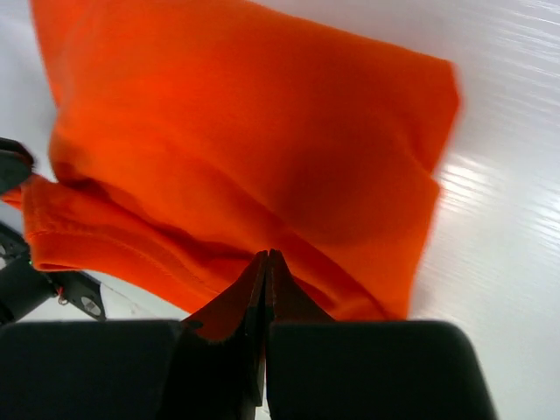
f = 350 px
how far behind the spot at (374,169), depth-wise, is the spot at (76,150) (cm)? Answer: roughly 4.8 cm
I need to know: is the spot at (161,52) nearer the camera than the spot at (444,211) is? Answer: yes
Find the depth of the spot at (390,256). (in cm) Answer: roughly 15.5 cm
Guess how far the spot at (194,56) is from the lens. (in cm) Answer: roughly 13.7 cm
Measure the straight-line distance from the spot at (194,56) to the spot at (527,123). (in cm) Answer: roughly 13.2 cm
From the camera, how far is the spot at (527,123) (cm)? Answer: roughly 13.1 cm
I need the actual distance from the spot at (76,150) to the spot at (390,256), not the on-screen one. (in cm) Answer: roughly 17.2 cm
